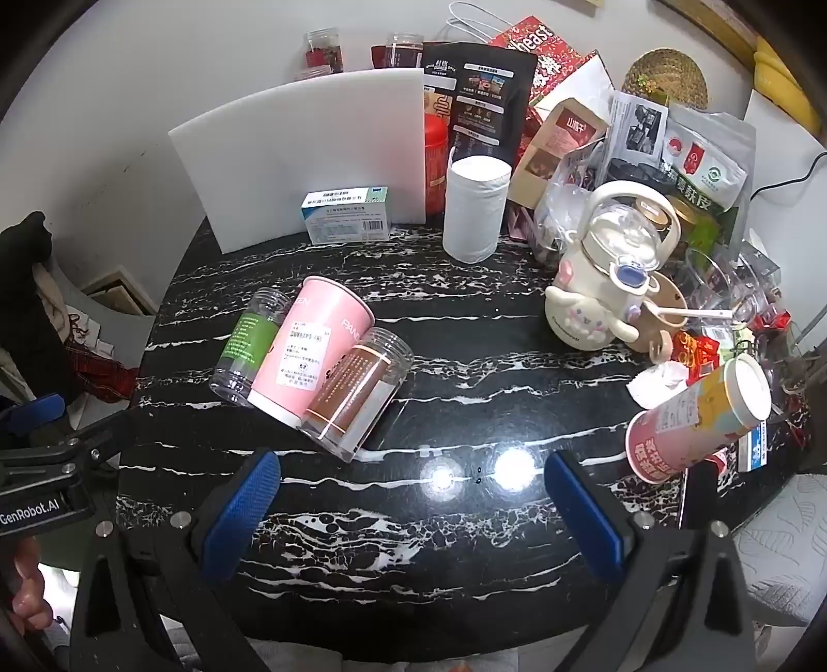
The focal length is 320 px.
Need to know how long the brown label at pixel [363, 367] is before moving on. Roughly is fine.
3 inches.
In this picture, how far from the camera is the pink cup at pixel [328, 318]? Roughly is fine.
11 inches.
